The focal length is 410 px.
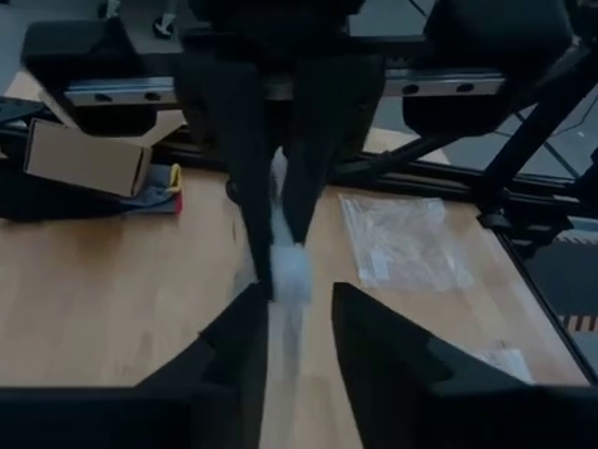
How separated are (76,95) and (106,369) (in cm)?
27.4

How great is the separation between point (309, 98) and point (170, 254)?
35.2 centimetres

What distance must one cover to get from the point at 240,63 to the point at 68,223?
0.38m

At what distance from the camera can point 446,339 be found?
488mm

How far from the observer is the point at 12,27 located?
197.2 cm

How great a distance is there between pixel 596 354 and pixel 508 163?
1.33 metres

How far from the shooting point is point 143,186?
47.5 centimetres

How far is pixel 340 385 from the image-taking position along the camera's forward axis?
407 mm

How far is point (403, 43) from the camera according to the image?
156 millimetres

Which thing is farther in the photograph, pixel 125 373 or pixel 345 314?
pixel 125 373

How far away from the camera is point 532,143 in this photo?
2.052ft

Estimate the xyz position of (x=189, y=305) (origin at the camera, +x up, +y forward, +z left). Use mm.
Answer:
(-84, 415, 114)

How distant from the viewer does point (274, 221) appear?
0.14 meters

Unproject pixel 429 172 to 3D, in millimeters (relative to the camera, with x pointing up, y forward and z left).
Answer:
(86, 701, -215)

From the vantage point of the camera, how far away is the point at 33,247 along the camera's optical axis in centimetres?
40.3

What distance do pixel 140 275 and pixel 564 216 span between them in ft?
2.41

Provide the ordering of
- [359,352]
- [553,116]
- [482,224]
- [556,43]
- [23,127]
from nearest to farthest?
1. [359,352]
2. [556,43]
3. [23,127]
4. [553,116]
5. [482,224]

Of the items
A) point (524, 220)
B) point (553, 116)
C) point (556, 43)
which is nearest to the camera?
point (556, 43)

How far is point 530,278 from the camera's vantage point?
2.015 feet

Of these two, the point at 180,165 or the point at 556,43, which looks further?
the point at 180,165

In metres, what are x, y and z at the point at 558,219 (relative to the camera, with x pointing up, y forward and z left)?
(0.009, 0.768, -0.462)

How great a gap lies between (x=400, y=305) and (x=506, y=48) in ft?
1.30

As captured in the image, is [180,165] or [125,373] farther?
[180,165]
